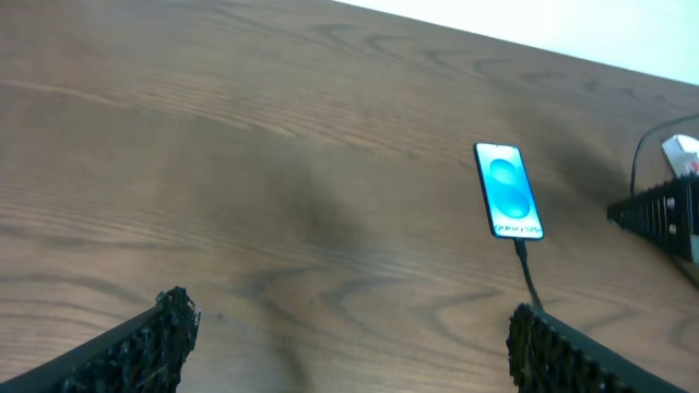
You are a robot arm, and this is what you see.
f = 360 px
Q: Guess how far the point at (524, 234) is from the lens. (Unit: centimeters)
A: approx. 48.3 centimetres
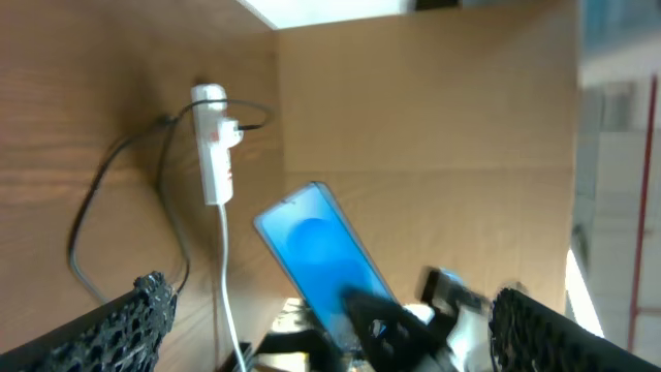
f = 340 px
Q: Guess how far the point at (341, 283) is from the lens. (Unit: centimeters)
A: approx. 30.9 centimetres
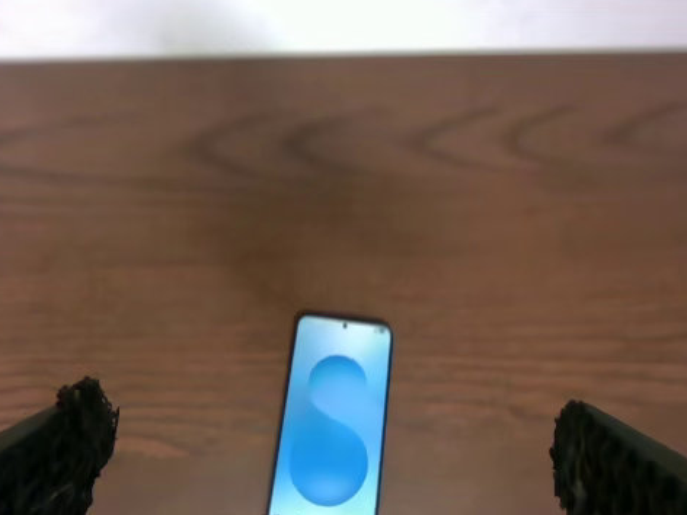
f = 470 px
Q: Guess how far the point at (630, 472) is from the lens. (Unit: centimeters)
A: approx. 7.2 centimetres
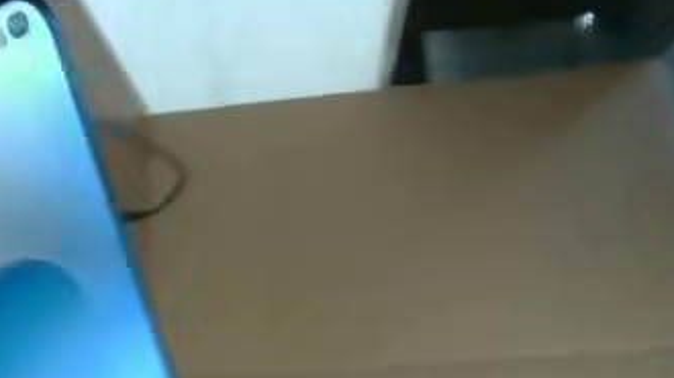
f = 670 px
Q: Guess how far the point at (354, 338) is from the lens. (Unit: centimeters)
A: approx. 91.1 centimetres
